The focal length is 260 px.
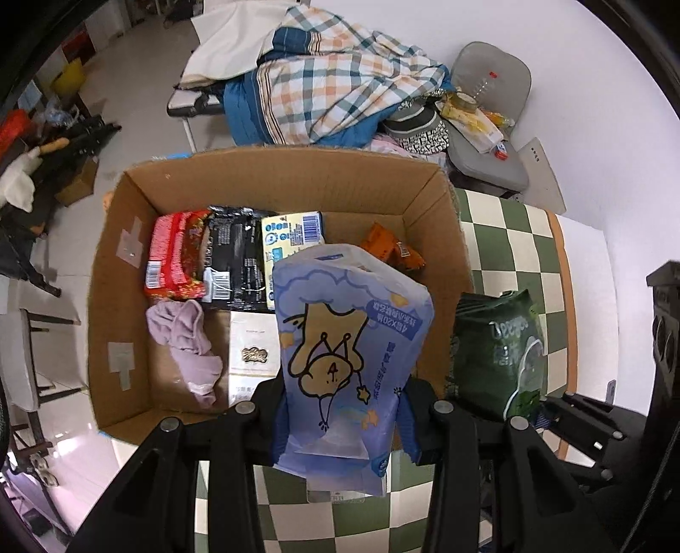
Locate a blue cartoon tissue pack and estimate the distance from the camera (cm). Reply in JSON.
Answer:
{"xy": [344, 340], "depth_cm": 8.6}

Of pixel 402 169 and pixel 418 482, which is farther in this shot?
pixel 418 482

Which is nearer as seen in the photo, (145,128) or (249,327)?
(249,327)

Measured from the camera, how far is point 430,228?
260mm

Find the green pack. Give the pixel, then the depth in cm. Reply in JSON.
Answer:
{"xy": [497, 349], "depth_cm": 9.4}

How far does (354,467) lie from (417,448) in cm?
4.5

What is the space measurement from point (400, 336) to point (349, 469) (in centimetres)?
6.4

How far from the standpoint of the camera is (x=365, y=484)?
91 millimetres

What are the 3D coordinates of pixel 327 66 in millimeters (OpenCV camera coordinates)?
(-43, -648, 551)

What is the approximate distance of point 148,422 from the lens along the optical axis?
17.7 centimetres

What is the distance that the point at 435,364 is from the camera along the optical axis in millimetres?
247

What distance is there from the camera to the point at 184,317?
8.42 inches

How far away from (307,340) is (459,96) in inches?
40.29

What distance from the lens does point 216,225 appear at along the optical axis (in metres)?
0.25

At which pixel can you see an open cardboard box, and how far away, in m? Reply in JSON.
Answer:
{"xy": [118, 297], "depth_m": 0.186}

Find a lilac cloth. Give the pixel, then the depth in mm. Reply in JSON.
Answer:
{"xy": [187, 345], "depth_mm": 207}

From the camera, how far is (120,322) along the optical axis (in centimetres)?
18.8

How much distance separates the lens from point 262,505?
23.0 centimetres

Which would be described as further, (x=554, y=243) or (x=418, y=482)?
(x=554, y=243)

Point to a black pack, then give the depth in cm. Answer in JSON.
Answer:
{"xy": [233, 260], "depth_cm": 25.3}

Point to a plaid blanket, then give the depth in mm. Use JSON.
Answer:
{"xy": [340, 80], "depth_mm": 567}

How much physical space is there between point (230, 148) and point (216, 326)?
18.1cm

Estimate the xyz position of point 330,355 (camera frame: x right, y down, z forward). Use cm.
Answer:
(-0.4, 2.2, 8.6)
